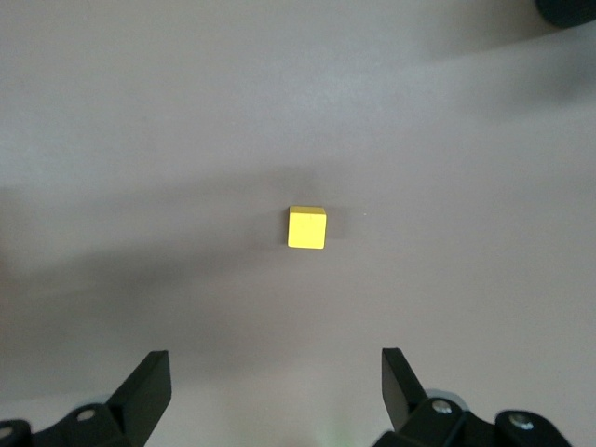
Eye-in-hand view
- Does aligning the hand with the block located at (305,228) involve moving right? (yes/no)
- Yes.
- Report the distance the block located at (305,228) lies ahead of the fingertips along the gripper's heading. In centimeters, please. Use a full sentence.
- Along the tool axis, the block located at (305,228) sits beyond the tool tip by 33.7 cm.
